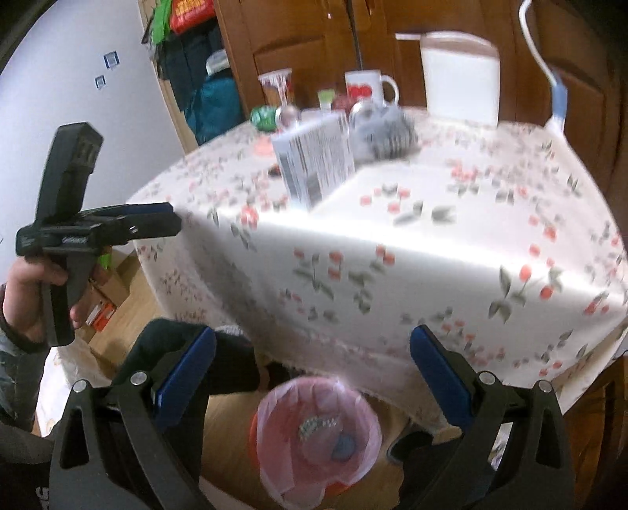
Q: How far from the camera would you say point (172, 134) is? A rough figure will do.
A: Around 69 in.
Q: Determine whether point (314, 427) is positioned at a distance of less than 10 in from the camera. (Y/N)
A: N.
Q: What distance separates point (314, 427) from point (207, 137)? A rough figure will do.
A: Just about 43 in.
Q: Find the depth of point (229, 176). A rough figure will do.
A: Roughly 12 in from the viewpoint.
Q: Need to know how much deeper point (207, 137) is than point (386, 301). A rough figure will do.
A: 23 in, approximately.
